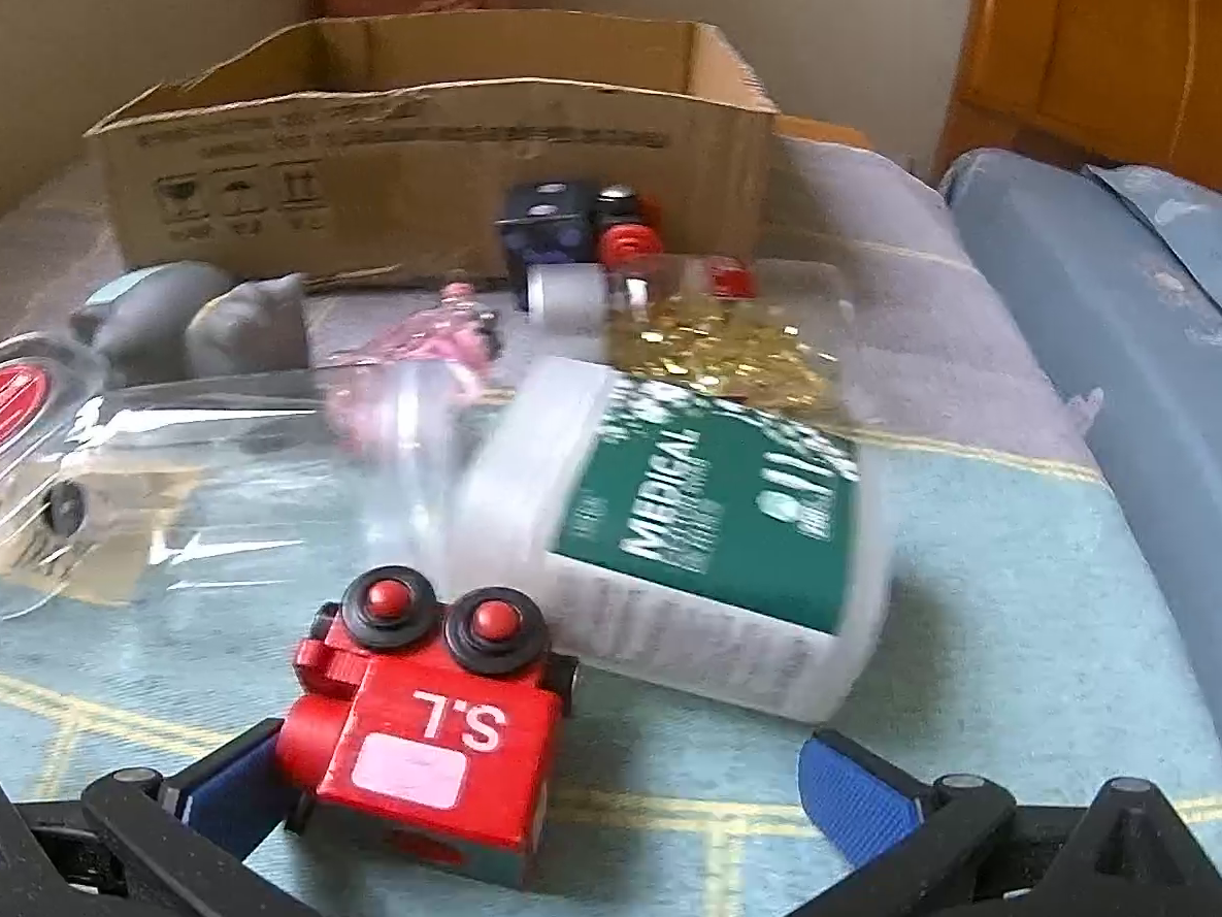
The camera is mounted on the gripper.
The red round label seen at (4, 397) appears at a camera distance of 0.169 metres.
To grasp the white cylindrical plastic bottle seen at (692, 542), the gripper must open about 0.082 metres.
